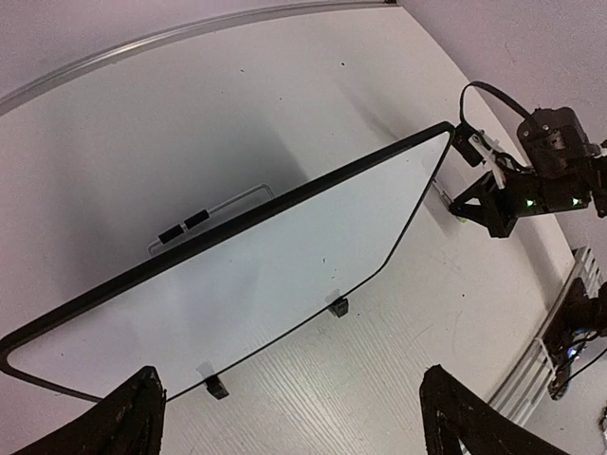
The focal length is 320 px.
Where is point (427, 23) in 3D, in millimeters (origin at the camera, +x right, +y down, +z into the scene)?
(312, -469, 621)

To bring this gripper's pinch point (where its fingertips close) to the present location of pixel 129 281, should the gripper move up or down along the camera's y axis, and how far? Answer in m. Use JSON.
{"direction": "up", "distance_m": 0.029}

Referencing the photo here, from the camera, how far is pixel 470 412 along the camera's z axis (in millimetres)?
63

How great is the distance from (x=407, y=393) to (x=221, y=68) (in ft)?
1.636

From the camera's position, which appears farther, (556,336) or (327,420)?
(556,336)

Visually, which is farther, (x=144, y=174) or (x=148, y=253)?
(x=144, y=174)

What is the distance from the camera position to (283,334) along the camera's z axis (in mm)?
312

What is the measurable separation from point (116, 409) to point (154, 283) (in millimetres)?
61

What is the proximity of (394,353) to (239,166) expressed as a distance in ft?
0.954

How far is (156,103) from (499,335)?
589 mm

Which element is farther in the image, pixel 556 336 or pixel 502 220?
pixel 556 336

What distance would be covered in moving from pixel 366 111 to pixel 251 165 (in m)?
0.204

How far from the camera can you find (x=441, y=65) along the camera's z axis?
571 millimetres

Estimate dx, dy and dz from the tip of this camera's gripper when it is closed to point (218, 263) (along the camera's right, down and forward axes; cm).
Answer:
(-3.4, -3.4, 4.4)

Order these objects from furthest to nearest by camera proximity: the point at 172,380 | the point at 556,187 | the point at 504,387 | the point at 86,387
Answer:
1. the point at 504,387
2. the point at 556,187
3. the point at 172,380
4. the point at 86,387

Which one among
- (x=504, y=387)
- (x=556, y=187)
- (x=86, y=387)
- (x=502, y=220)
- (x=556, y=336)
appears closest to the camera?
(x=86, y=387)

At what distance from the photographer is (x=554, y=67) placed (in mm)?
433

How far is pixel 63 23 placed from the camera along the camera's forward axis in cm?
30.8

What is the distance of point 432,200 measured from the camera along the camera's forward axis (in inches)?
17.37

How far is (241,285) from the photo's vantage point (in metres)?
0.170

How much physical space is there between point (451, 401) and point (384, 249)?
0.764 ft

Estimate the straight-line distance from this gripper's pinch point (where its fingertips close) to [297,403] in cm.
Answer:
25.7

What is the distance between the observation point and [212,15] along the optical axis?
1.495 feet

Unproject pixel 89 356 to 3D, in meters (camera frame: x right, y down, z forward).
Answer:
(-0.101, 0.067, 0.128)

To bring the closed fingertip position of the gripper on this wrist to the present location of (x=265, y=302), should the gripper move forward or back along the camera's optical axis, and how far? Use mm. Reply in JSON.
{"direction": "forward", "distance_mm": 117}

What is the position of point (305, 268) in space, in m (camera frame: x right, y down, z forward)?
(0.007, 0.030, 0.208)

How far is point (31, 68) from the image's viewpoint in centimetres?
33.0
